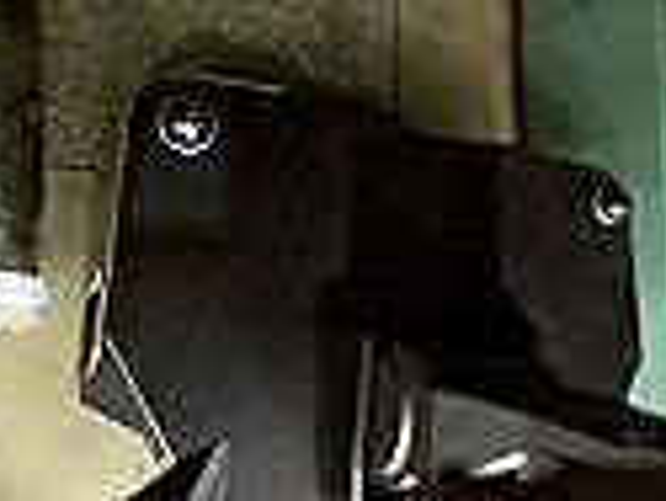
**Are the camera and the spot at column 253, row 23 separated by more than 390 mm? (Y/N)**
Y

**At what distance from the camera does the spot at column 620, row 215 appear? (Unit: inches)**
25.1 in

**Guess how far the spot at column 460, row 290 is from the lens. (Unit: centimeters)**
53.0 cm

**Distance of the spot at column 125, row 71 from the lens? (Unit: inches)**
25.9 in

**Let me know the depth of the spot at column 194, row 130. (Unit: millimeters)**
425 mm

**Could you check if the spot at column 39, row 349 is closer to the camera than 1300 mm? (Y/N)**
Y

